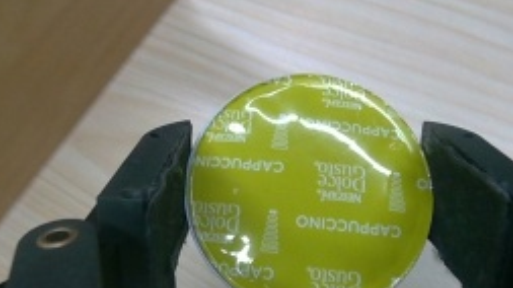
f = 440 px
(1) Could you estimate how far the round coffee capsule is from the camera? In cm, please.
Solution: 8.1cm
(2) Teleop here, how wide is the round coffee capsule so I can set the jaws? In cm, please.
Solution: 4.5cm
